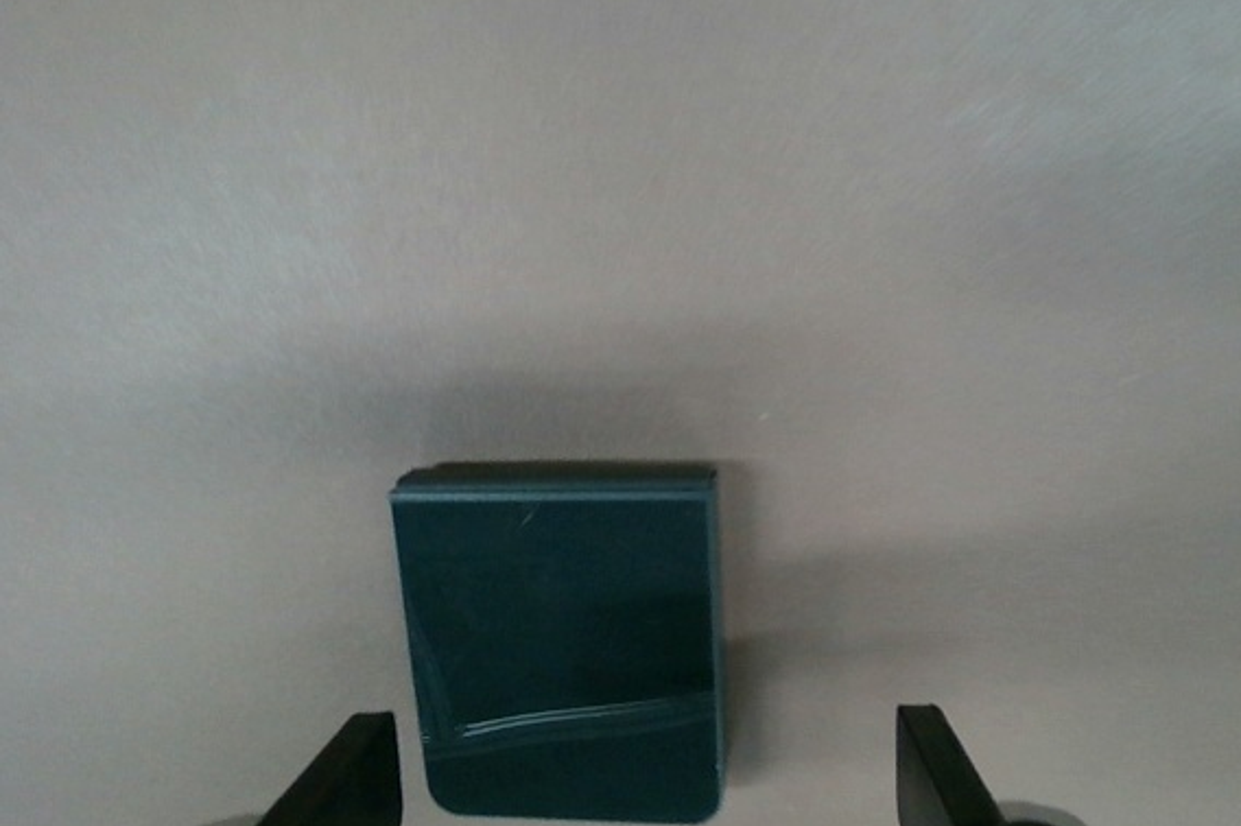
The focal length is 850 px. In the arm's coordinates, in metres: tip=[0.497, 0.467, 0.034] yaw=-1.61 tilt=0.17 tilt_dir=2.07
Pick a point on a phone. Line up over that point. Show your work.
Phone: at (558, 636)
Where the gripper would land: (664, 679)
Error right in the picture ≈ -0.023 m
Error up in the picture ≈ 0.009 m
Picture right, in the arm's axes = (cos(yaw), sin(yaw)) = (cos(-1.61), sin(-1.61)) = (-0.039, -0.999)
Picture up, in the arm's axes = (-sin(yaw), cos(yaw)) = (0.999, -0.039)
Move = error right · picture right + error up · picture up = -0.023 · (-0.039, -0.999) + 0.009 · (0.999, -0.039) = (0.010, 0.023) m
New position = tip + move = (0.497, 0.467) + (0.010, 0.023) = (0.507, 0.490) m
Distance to move = √(0.010² + 0.023²) = 0.025 m
Lined up already (within 0.02 m)? 0.025 ≥ 0.02, so no
